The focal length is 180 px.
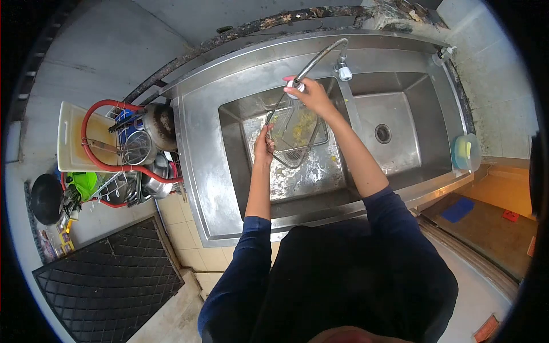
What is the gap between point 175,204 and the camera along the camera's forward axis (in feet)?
5.672

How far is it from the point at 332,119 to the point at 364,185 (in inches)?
6.35

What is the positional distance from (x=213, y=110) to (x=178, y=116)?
0.186 m

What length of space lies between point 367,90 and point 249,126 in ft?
2.361

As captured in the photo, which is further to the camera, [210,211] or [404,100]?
[404,100]

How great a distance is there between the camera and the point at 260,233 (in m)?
0.427

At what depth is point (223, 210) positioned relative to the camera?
2.289 feet

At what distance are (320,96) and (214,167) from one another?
19.47 inches

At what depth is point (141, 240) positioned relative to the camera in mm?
1210

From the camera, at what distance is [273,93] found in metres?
0.865

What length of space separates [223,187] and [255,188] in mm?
237

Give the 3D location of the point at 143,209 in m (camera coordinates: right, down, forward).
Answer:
(-1.368, 0.345, 1.440)

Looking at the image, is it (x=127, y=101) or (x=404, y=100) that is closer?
(x=127, y=101)

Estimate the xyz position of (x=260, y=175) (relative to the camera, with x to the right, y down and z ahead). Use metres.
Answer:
(-0.042, -0.001, 0.525)

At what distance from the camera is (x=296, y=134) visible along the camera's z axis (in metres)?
0.899

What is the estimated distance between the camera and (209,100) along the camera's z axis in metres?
0.669

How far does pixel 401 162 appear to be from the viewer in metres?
0.846

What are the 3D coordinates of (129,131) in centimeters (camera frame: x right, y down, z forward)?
(-61.0, -18.7, 53.4)

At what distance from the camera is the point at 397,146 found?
2.755ft

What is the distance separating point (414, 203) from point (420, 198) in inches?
1.58
